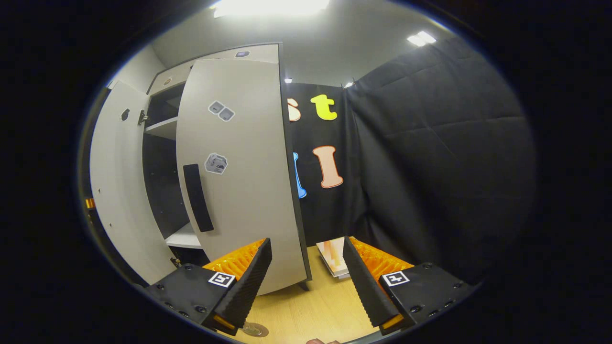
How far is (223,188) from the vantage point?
0.317m

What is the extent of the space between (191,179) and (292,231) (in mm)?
299

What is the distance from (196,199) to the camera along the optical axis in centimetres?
27.3

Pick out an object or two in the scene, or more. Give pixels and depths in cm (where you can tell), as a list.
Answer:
- black handle (199, 198): 27.7 cm
- small round disc (253, 328)
- cabinet (162, 129)

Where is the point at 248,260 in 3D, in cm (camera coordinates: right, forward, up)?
(-4.7, 9.9, -7.8)

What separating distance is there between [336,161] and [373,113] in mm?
481

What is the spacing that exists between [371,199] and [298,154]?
0.636 m

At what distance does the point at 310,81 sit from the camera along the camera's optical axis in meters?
1.290

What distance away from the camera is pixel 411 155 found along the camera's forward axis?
2.291 feet

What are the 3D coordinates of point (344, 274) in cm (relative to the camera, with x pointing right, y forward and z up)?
(16.9, 53.5, -50.0)

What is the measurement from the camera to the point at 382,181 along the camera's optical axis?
3.068ft

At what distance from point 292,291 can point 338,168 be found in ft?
3.034

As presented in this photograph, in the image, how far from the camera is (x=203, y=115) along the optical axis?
0.912 ft

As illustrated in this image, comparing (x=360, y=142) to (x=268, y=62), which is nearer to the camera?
(x=268, y=62)

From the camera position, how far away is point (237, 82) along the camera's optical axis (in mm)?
305

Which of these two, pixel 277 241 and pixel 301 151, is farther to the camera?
pixel 301 151

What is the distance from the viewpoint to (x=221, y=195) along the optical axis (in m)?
0.316
